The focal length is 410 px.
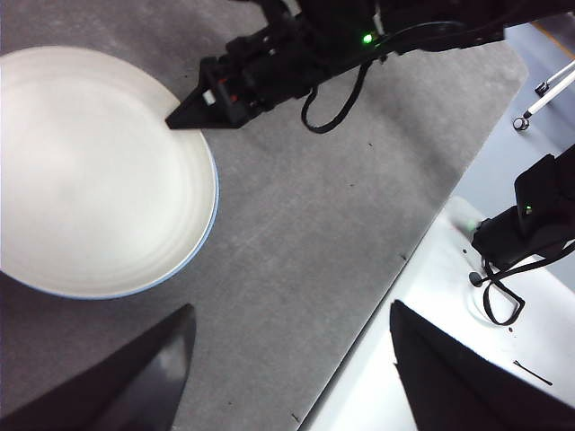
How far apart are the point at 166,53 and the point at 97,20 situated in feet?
0.266

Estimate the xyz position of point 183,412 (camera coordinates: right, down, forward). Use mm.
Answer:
(-87, 155, 323)

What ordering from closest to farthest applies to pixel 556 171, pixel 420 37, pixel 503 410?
pixel 503 410, pixel 420 37, pixel 556 171

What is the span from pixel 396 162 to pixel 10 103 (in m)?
0.430

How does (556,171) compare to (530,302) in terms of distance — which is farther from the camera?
(530,302)

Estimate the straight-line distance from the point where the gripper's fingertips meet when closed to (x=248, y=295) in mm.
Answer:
273

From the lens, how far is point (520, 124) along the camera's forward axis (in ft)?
7.082

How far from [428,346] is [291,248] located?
1.115 ft

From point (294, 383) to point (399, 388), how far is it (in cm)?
11.1

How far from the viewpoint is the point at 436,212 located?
0.540 meters

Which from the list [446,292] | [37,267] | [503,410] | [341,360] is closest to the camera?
[503,410]

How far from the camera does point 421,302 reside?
0.463 m

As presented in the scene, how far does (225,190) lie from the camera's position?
429mm

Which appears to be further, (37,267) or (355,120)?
(355,120)

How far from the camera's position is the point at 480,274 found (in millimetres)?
516

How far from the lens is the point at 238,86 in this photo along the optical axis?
336 millimetres

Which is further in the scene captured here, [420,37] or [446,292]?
[446,292]

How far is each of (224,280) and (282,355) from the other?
87mm

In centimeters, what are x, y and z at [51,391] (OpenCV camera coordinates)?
(-4.6, 3.3, 7.7)

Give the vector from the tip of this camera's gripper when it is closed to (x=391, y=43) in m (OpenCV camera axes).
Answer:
(0.070, -0.157, 0.178)

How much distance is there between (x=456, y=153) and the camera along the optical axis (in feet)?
2.017

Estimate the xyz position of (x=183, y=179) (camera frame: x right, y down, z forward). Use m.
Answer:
(-0.096, -0.032, 0.355)

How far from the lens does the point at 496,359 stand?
1.533 ft

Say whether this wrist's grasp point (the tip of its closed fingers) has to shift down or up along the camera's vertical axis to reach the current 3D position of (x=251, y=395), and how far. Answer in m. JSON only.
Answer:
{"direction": "down", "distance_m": 0.123}

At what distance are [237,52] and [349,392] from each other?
12.49 inches

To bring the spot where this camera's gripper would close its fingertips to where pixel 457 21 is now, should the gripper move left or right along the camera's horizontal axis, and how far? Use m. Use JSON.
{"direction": "right", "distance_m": 0.113}

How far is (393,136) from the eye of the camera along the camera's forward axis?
0.576m
